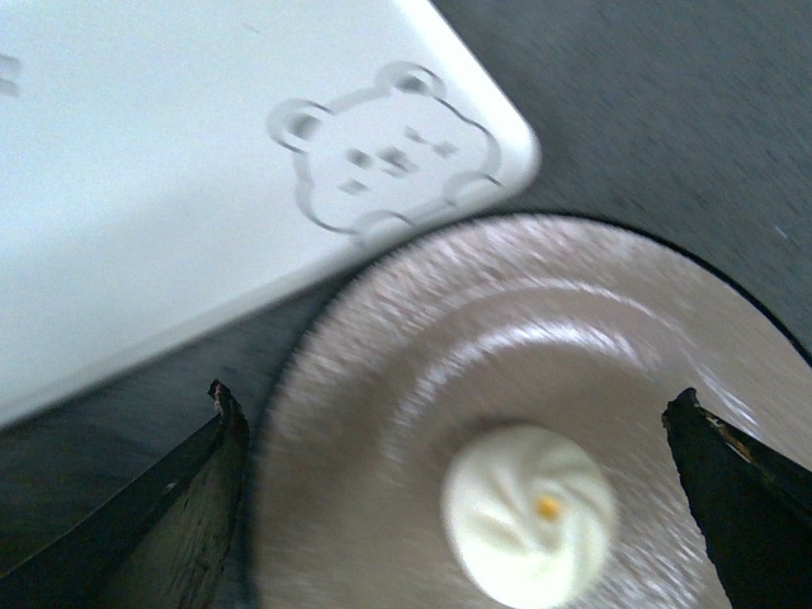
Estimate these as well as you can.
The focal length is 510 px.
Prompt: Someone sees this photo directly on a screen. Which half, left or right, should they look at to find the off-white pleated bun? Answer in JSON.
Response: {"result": "right"}

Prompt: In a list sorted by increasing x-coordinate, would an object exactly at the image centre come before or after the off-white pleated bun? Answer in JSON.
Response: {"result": "before"}

